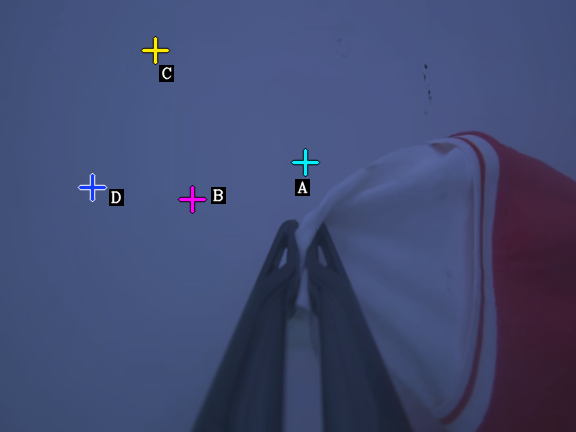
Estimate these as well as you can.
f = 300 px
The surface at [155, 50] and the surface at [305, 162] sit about 18.5 cm from each other.
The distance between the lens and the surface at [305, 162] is 27.9 cm.
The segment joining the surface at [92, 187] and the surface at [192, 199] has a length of 8.7 cm.
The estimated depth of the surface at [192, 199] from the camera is 29.7 cm.
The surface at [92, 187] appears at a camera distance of 28.1 cm.
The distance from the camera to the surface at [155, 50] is 29.3 cm.
